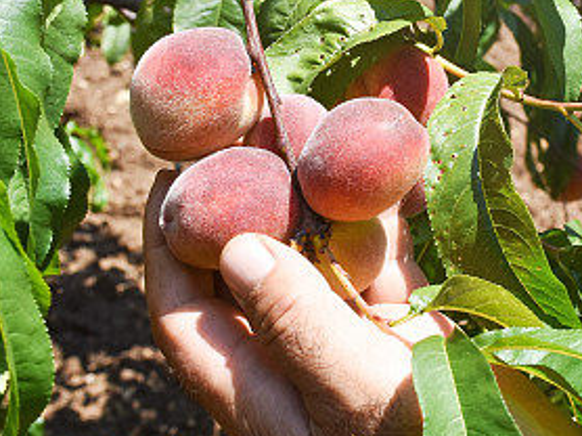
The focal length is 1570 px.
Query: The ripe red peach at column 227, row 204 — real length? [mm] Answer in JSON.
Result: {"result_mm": 56}
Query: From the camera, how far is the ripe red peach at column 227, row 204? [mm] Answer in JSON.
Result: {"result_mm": 632}
